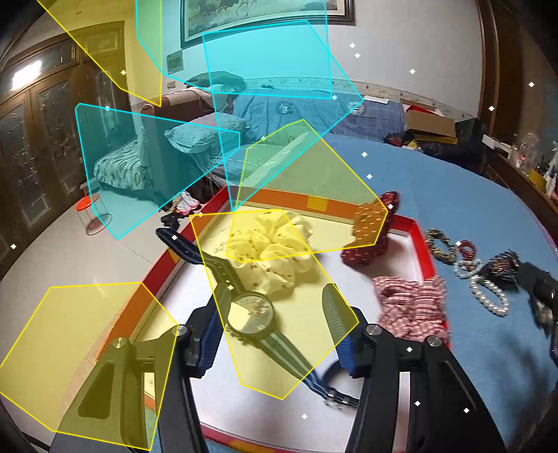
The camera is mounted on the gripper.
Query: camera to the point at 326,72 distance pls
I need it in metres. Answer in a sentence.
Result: The distance from the camera to the point at 326,72 comes out to 1.423 m.
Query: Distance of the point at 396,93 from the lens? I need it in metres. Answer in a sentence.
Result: Relative to the camera, the point at 396,93 sits at a depth of 1.287 m.
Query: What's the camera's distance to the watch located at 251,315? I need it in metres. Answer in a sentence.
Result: Looking through the camera, the watch located at 251,315 is about 0.154 m away.
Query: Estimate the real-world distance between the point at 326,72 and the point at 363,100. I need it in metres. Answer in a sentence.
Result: The point at 326,72 and the point at 363,100 sit about 0.447 m from each other.
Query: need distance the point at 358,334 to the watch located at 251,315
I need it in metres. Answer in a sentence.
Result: The actual distance between the point at 358,334 and the watch located at 251,315 is close to 0.098 m.
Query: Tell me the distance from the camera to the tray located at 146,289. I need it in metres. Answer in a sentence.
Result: The depth at the tray located at 146,289 is 0.158 m.
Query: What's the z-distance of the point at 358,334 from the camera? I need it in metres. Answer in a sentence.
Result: Relative to the camera, the point at 358,334 sits at a depth of 0.074 m.
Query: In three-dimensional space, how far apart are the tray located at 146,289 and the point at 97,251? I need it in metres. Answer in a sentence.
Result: The vector from the tray located at 146,289 to the point at 97,251 has a length of 1.779 m.
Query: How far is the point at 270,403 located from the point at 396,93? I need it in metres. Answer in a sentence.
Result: The 3D distance between the point at 270,403 and the point at 396,93 comes to 1.993 m.
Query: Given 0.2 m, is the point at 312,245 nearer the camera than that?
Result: no
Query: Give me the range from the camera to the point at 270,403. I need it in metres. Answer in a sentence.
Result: The estimated depth of the point at 270,403 from the camera is 0.116 m.
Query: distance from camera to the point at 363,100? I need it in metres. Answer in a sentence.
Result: From where the picture was taken, the point at 363,100 is about 1.316 m away.
